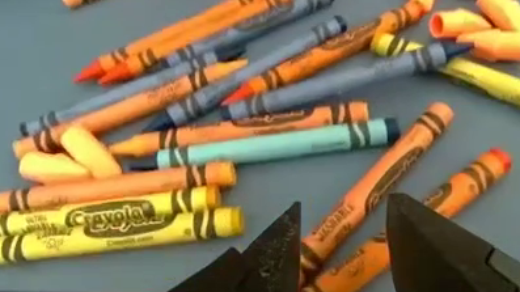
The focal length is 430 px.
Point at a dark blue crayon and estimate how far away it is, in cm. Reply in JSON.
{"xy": [423, 59], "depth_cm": 14.8}
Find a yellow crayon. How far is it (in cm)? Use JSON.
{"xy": [114, 235], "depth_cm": 12.7}
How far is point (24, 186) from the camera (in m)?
0.149
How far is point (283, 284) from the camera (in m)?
0.071
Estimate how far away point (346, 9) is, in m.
0.188
